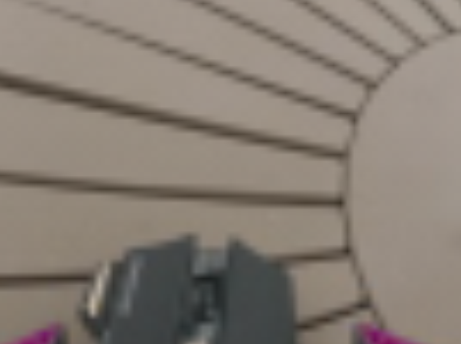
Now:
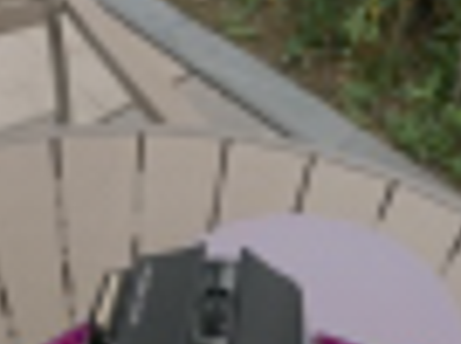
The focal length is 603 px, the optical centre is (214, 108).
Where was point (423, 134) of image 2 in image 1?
out of view
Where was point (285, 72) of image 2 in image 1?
out of view
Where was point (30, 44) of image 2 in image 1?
out of view
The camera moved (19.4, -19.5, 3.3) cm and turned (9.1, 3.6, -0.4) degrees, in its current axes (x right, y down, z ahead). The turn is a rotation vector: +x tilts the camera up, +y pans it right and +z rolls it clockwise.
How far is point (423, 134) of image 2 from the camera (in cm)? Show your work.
Same point in image 1: out of view, so can't triangulate
Estimated depth ≈ 159.4 cm
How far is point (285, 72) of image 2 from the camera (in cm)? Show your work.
Same point in image 1: out of view, so can't triangulate
Estimated depth ≈ 185.5 cm
